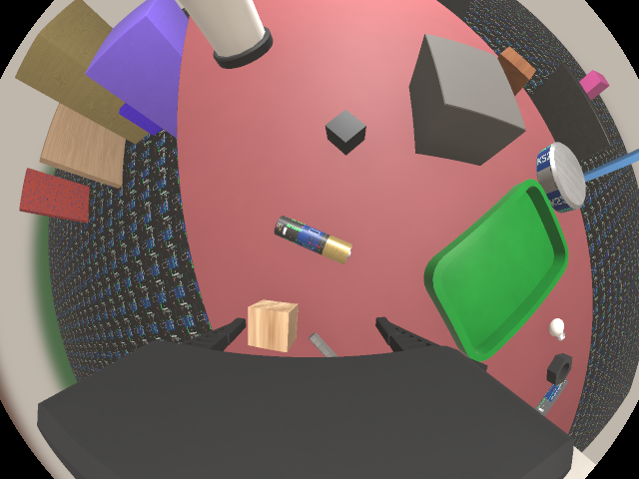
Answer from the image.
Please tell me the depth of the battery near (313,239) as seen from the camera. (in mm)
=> 178
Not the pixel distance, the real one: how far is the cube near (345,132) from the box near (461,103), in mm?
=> 99
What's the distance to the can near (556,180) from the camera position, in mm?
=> 136
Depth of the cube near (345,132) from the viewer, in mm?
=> 175
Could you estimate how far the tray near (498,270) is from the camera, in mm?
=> 168
